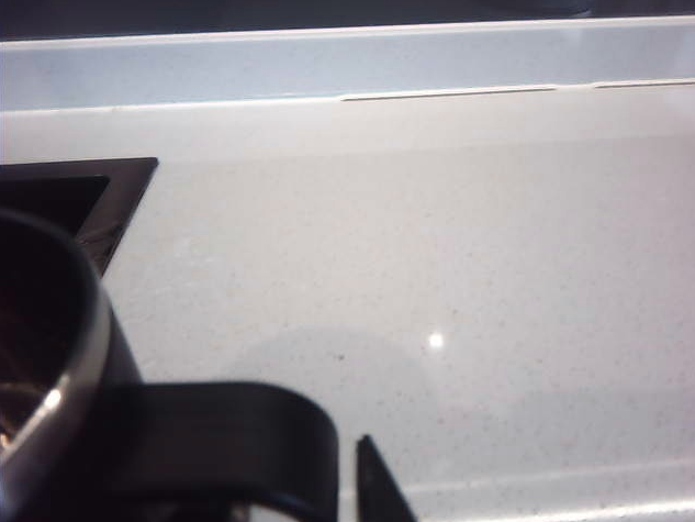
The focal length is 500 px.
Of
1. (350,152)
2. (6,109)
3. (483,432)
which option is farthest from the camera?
(6,109)

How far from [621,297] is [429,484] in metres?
0.138

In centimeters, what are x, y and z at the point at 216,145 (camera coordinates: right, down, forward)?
(-9.8, -8.7, 37.7)

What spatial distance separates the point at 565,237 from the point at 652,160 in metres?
0.130

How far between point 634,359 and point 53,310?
0.209m

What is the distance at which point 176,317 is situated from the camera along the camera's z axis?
0.761ft

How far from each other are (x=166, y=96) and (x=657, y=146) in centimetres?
39.3

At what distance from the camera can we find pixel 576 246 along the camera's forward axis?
27.0cm

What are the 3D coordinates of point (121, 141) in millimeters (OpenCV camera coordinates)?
(-172, -91, 384)

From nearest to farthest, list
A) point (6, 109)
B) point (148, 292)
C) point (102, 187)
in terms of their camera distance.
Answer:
point (148, 292) < point (102, 187) < point (6, 109)

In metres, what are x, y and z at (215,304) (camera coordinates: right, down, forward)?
(-0.062, 0.021, 0.238)

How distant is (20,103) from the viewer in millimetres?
426

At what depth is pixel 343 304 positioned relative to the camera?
0.776 feet

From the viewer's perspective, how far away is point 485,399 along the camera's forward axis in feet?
0.631

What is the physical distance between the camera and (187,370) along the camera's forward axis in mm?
207

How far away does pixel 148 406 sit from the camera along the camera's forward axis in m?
0.073

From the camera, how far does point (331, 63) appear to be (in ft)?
1.398

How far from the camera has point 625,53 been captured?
44.1cm

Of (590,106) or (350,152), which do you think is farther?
(590,106)

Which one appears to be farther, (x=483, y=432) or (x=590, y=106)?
(x=590, y=106)

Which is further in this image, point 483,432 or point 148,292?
point 148,292
